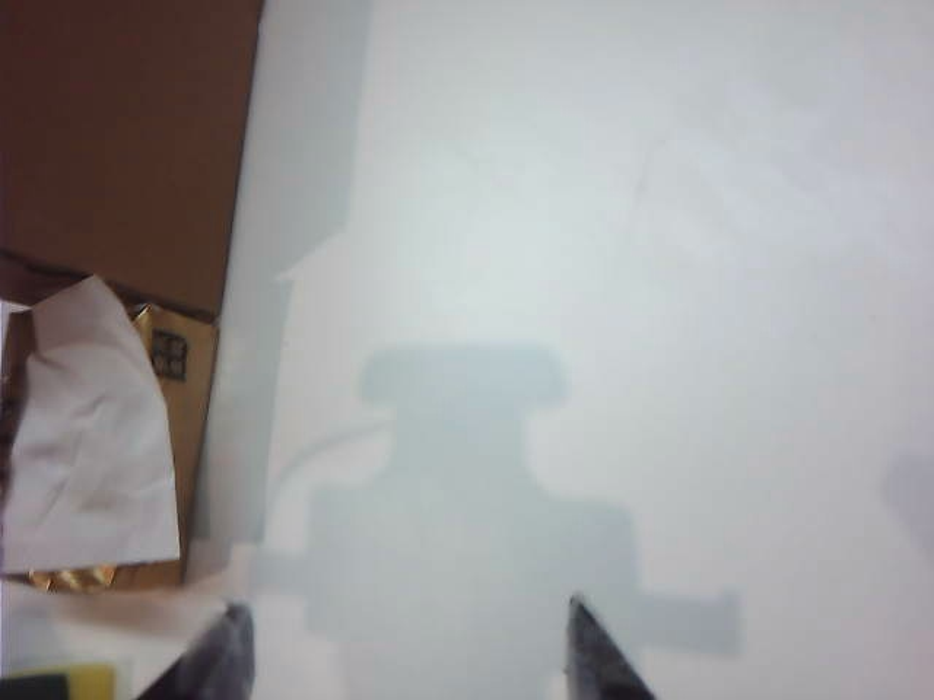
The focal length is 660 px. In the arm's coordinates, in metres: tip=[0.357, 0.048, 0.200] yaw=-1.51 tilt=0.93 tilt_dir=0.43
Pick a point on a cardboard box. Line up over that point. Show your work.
Cardboard box: at (124, 95)
Where the gripper would land: (655, 576)
Offset right in the image ≈ -0.206 m
Offset up in the image ≈ 0.203 m
Image right, in the arm's axes = (cos(yaw), sin(yaw)) = (cos(-1.51), sin(-1.51)) = (0.061, -0.998)
Image up, in the arm's axes = (-sin(yaw), cos(yaw)) = (0.998, 0.061)
Move = offset right · image right + offset up · image up = -0.206 · (0.061, -0.998) + 0.203 · (0.998, 0.061) = (0.190, 0.218) m
Goal = tip + move = (0.357, 0.048) + (0.190, 0.218) = (0.547, 0.266) m
Distance to move = √(0.190² + 0.218²) = 0.289 m
Lined up already (within 0.02 m)? 0.289 ≥ 0.02, so no
